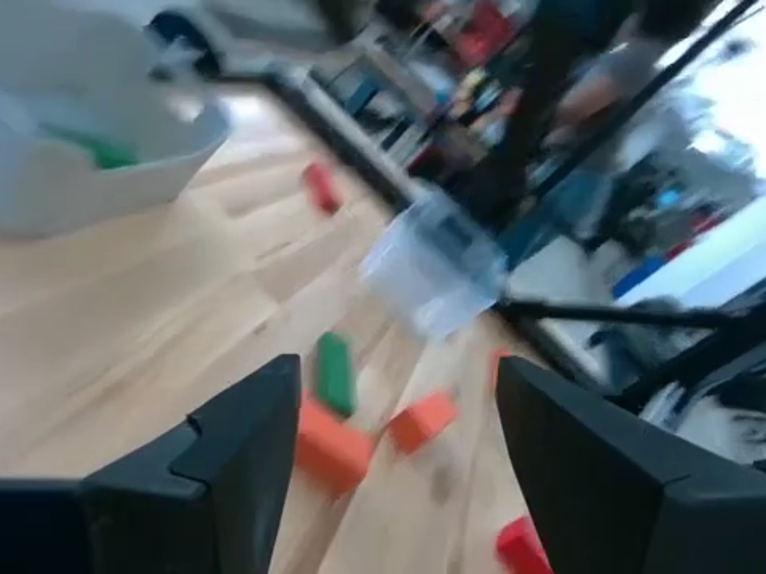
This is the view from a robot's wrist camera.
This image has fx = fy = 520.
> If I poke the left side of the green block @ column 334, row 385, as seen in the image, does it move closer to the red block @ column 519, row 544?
yes
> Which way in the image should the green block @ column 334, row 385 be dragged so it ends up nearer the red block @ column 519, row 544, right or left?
right
